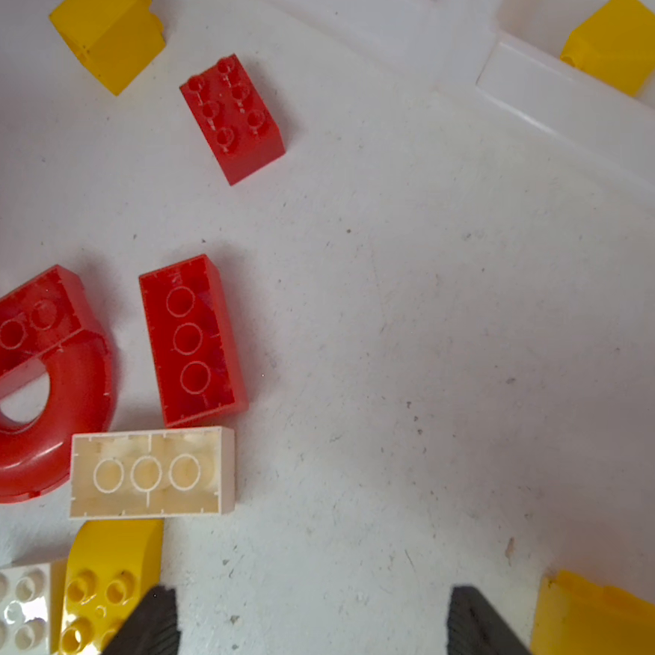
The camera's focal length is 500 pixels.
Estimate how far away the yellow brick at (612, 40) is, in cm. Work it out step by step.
Physical size ≈ 3.3 cm
Endpoints: (587, 19), (651, 72)
Size in the image = √((651 - 587)² + (72 - 19)²) = 83 px
Depth = focal length · physical size / size in the image = 500 · 3.3 / 83 = 19.9 cm
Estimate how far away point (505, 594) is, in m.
0.196
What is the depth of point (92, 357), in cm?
23.3
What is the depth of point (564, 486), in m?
0.202
